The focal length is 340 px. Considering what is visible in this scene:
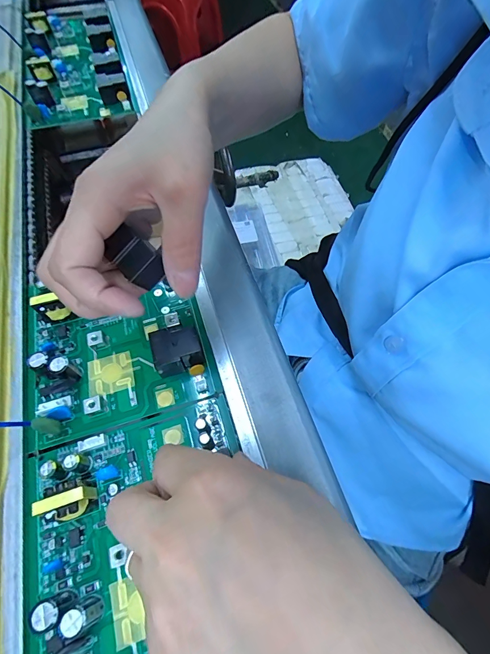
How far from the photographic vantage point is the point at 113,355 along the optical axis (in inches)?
9.85

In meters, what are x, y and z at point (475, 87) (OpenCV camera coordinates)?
(0.092, -0.096, 0.128)

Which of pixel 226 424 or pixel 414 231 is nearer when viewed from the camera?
pixel 414 231

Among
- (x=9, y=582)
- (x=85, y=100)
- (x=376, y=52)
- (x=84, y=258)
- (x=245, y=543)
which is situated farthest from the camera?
(x=85, y=100)

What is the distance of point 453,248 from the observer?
0.157 m

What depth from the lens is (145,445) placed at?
0.724ft

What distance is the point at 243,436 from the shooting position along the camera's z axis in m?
0.212

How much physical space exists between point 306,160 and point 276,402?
3.530 ft

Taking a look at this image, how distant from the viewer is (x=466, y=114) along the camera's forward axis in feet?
0.429

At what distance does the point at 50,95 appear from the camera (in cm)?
40.4

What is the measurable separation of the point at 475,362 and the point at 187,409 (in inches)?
6.84

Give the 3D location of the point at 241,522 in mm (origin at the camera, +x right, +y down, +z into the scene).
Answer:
(-1, 65, 115)

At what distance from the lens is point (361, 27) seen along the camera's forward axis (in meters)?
0.201

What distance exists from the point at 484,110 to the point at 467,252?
0.187 ft

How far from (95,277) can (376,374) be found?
0.176 metres

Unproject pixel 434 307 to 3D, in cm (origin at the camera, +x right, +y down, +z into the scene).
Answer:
(10.4, -1.1, 18.0)

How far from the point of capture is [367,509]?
0.312 m

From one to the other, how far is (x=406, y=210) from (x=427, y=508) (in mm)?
280

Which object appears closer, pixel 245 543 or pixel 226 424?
pixel 245 543

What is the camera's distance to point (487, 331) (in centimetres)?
16.8

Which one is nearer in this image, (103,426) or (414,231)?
(414,231)

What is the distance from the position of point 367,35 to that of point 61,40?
19.05 inches

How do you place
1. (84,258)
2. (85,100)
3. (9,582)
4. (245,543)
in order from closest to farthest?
(245,543)
(84,258)
(9,582)
(85,100)
